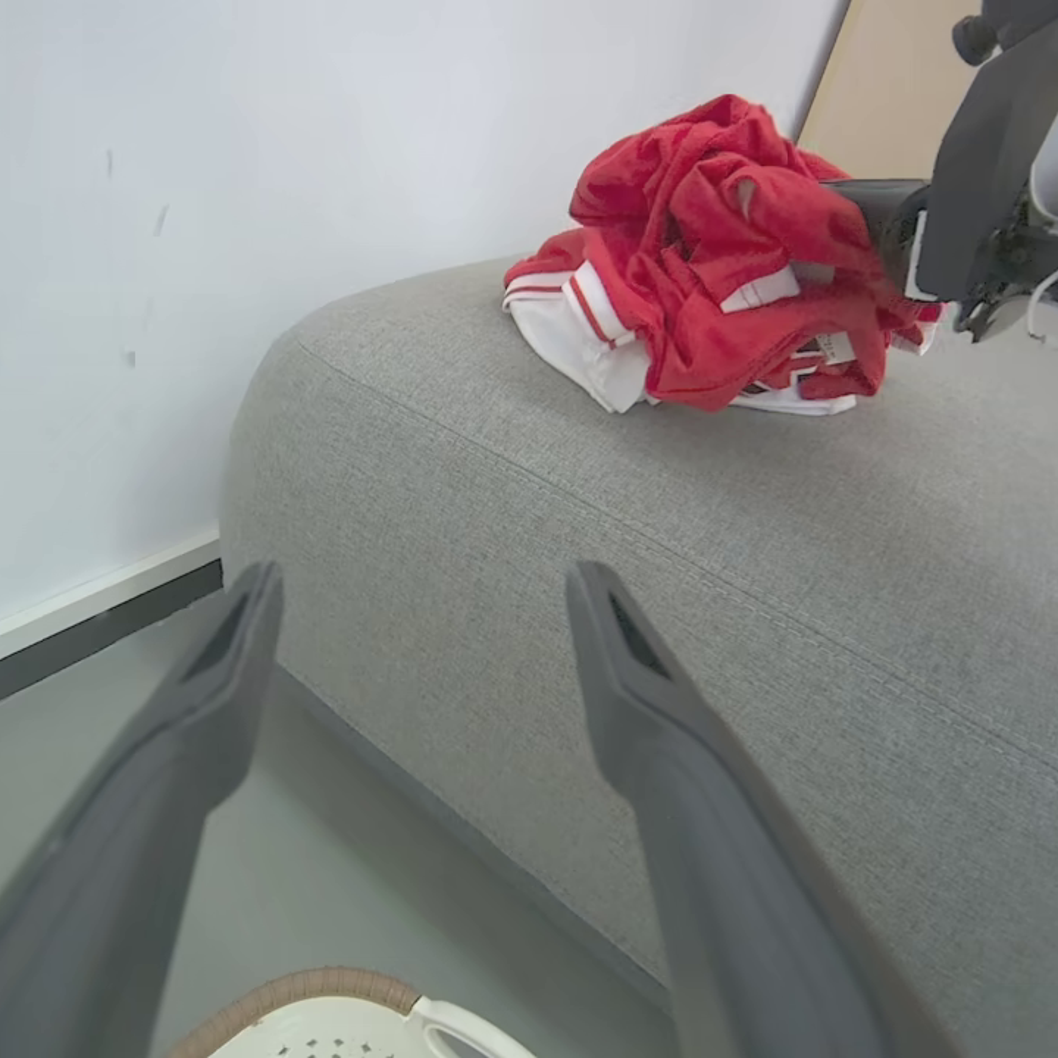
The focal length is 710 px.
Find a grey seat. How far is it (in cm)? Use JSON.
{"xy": [911, 563], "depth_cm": 30.4}
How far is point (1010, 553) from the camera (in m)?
0.314
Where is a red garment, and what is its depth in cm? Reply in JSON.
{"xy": [703, 207], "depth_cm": 31.8}
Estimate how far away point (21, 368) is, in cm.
45.0
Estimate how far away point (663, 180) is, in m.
0.336
